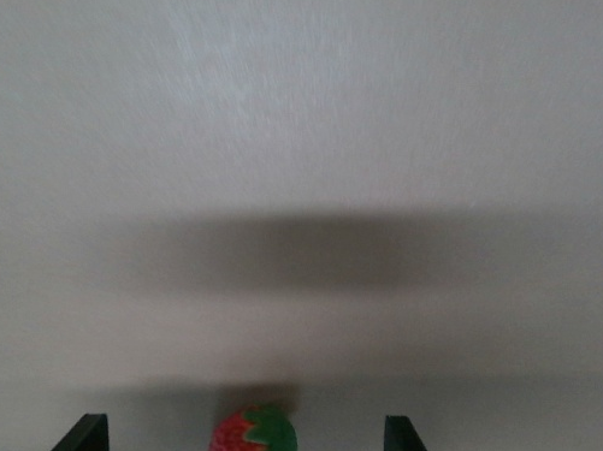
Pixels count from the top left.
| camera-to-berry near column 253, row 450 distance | 16 centimeters. |
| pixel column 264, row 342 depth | 18 centimeters. |
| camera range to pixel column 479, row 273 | 17 centimeters. |
